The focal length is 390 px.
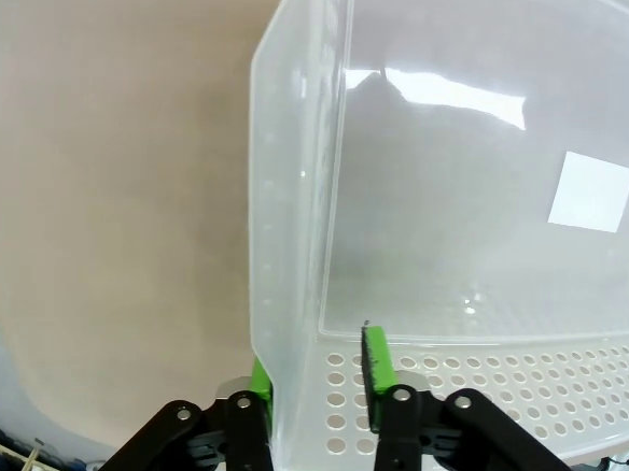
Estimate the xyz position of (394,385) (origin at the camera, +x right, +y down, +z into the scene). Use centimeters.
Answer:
(2.4, 4.4, 10.8)

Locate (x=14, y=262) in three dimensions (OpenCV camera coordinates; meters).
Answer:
(-0.176, 0.016, 0.181)

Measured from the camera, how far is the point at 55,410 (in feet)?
0.788

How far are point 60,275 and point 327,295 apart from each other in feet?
0.479

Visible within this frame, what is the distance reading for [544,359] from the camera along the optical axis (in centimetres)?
18.0

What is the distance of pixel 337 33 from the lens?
131mm

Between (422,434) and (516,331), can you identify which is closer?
(422,434)

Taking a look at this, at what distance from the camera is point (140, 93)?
0.469 ft

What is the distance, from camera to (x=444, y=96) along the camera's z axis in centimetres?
14.2

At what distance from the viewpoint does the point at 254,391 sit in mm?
105

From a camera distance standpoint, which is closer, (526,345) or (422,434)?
(422,434)

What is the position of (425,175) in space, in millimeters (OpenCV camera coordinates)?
(47, -25, 158)

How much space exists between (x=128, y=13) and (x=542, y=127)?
0.590ft

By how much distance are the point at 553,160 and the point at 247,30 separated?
5.55 inches

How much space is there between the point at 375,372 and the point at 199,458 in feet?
0.193

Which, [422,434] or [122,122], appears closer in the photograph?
[422,434]

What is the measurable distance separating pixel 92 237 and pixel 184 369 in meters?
0.092

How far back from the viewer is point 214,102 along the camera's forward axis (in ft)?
0.476

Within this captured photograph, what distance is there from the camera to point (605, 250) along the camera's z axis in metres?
0.171

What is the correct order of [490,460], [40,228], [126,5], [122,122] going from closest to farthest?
1. [490,460]
2. [126,5]
3. [122,122]
4. [40,228]

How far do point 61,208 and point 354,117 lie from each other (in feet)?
0.478

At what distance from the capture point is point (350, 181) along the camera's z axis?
15.9 centimetres

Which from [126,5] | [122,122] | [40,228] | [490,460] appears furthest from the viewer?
[40,228]
